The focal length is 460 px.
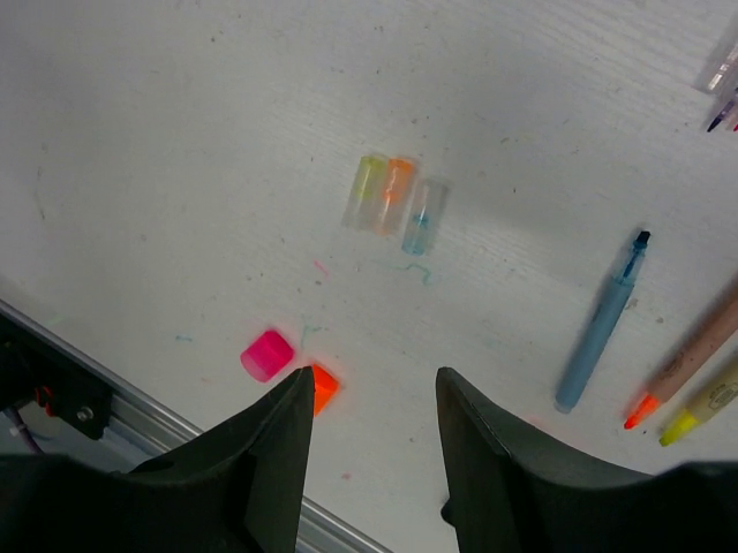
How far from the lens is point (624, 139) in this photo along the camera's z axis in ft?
0.635

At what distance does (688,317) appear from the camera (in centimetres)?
21.3

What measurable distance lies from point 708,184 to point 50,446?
1.960 feet

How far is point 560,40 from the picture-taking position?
0.614 feet

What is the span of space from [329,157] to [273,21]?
2.78 inches

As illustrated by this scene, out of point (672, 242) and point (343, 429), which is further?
point (343, 429)

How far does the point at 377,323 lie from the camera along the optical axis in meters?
0.274

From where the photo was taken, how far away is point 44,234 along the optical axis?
0.345 m

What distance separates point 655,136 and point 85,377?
0.439 meters

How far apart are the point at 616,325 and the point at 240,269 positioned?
0.725 feet

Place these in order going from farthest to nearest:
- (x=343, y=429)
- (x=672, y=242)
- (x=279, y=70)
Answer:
(x=343, y=429) > (x=279, y=70) > (x=672, y=242)

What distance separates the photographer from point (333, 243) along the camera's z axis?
26.2 cm

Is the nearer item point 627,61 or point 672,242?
point 627,61

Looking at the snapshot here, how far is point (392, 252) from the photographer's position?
0.252m

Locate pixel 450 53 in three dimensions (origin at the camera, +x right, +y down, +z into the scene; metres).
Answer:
(0.032, -0.104, 0.203)

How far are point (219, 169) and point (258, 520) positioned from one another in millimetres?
230

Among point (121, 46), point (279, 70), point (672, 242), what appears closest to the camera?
point (672, 242)

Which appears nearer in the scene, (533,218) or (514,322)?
(533,218)

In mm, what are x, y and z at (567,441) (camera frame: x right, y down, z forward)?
(110, 92, 262)

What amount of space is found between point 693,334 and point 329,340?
0.651 ft

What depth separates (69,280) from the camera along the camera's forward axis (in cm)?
35.6

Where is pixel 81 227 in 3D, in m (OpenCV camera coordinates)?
(-0.217, -0.041, 0.328)

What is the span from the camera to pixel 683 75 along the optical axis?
0.584 ft
